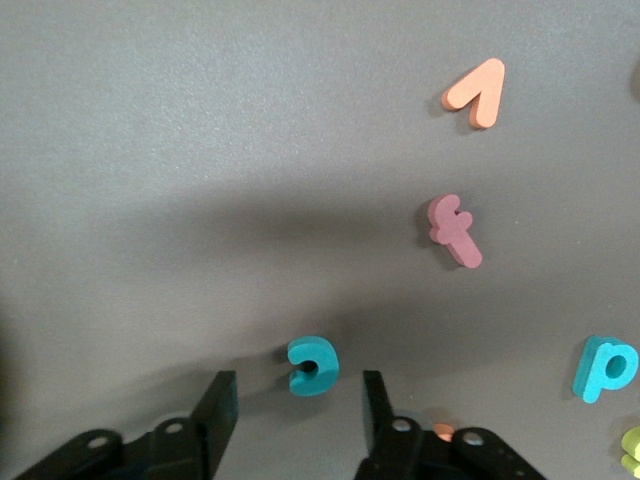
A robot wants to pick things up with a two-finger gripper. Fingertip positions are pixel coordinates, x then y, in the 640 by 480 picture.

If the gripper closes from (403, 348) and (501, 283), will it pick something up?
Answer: No

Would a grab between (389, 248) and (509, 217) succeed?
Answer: Yes

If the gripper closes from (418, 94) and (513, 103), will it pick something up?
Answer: Yes

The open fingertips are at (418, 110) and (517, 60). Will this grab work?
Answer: Yes

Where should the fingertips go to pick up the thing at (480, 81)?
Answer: [[408, 86], [525, 107]]

